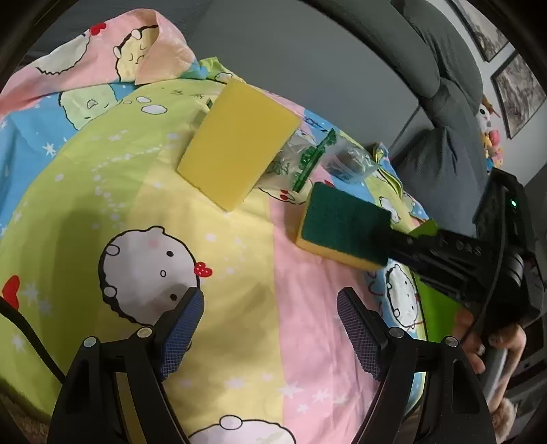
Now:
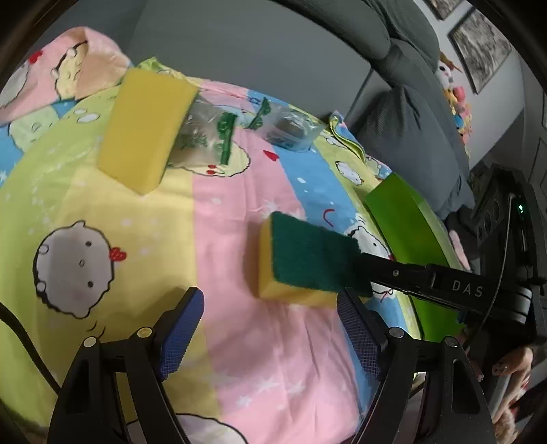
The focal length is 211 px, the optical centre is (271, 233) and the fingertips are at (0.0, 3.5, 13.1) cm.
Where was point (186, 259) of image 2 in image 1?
[267, 282]
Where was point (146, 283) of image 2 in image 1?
[231, 302]
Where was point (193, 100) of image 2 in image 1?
[294, 131]
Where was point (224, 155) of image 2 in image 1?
[298, 184]
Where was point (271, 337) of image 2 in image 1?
[329, 356]
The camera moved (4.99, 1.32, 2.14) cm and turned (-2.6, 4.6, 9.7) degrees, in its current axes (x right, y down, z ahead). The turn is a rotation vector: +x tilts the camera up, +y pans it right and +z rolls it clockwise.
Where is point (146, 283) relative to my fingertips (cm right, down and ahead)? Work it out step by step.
In image 1: (231, 302)
Lens distortion: too large to triangulate
Depth by eye ≈ 11.5 cm
Right of the camera ≈ -8.0 cm
Down from the camera ≈ 3.2 cm
Offset = (right, down, depth) − fingertips = (-8.0, 3.2, 11.5) − (0.0, 3.5, 13.1) = (-8.0, -0.3, -1.6) cm
Is that point where the fingertips would close? no
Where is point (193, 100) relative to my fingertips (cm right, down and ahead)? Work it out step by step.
In image 1: (294, 131)
Lens distortion: too large to triangulate
Depth by eye ≈ 13.0 cm
Right of the camera ≈ -5.9 cm
Down from the camera ≈ -10.2 cm
Offset = (right, down, depth) − fingertips = (-5.9, -10.2, 13.0) − (0.0, 3.5, 13.1) = (-5.9, -13.7, -0.1) cm
Is that point where the fingertips would close? no
